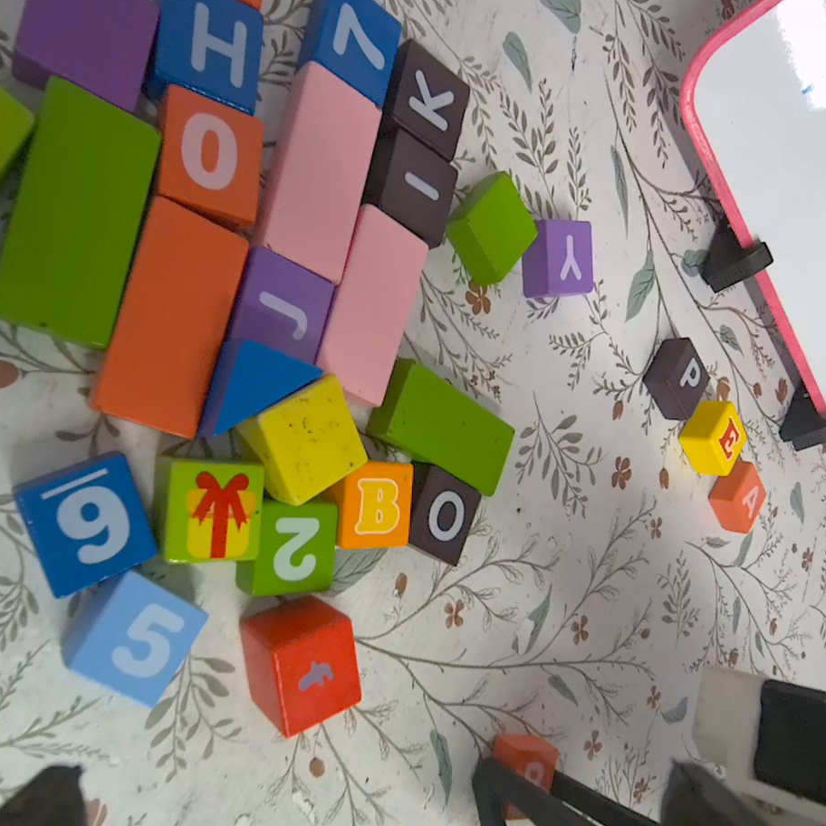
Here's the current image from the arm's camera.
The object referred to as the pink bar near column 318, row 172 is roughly 6 cm long.
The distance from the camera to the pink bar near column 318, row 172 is 20 cm.
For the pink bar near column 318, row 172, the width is 3 cm.
